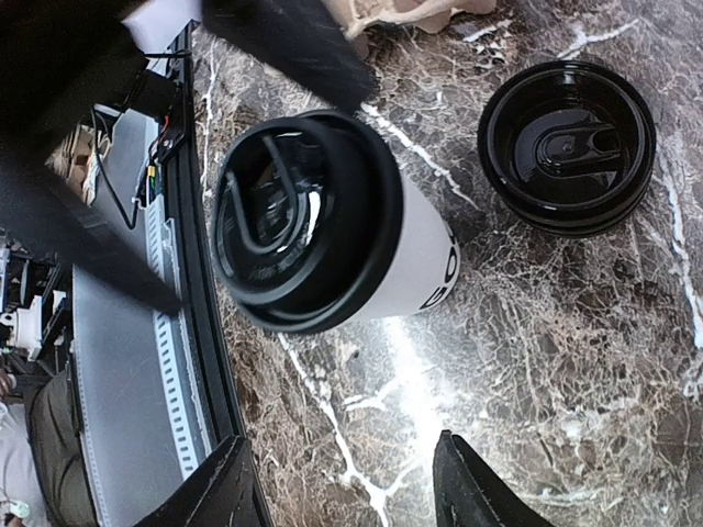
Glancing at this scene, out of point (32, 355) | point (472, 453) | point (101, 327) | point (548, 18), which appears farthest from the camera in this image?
point (32, 355)

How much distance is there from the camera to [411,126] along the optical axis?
0.814ft

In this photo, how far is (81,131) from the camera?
27.22 inches

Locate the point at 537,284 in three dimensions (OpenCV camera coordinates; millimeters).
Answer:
(107, 11, 185)

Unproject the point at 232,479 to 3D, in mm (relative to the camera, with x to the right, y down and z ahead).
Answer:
(-26, 51, 76)

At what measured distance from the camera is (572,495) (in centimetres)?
15.0

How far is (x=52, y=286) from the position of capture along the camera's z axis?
73.3 centimetres

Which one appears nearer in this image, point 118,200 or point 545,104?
point 545,104

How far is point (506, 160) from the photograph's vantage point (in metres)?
0.169

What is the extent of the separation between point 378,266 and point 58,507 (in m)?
1.006

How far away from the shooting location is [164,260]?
0.413 meters

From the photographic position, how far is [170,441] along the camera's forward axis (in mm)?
358

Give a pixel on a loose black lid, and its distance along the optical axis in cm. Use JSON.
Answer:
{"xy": [566, 143], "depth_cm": 15.9}

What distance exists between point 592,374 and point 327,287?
14.9 centimetres

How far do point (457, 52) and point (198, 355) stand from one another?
351mm

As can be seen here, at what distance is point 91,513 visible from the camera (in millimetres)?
546

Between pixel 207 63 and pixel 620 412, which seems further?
pixel 207 63

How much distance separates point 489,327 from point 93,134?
0.882 meters
